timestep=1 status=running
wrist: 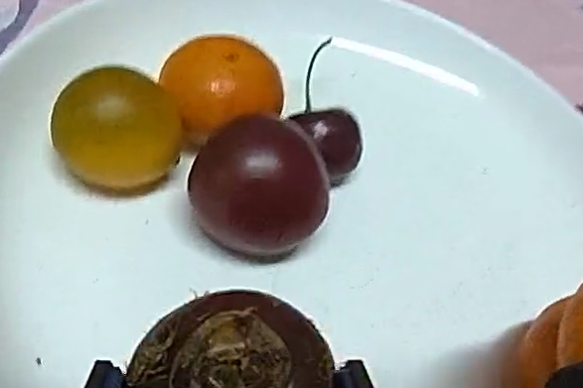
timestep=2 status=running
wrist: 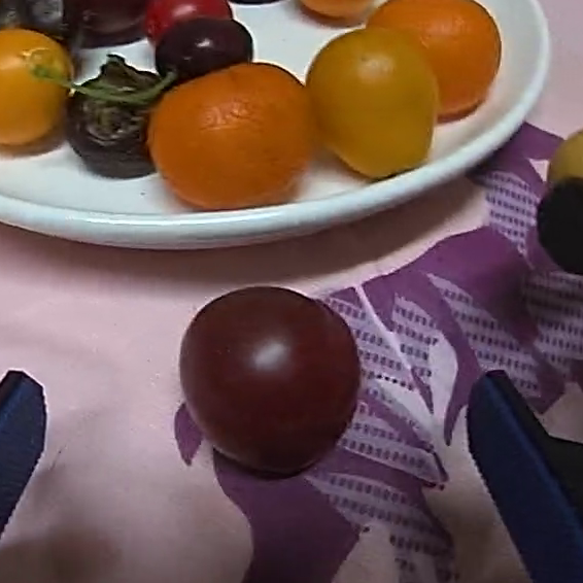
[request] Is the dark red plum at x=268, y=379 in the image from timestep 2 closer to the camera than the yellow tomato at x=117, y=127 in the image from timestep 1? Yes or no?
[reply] Yes
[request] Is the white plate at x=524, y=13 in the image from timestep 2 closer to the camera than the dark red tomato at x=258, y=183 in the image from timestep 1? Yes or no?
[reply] No
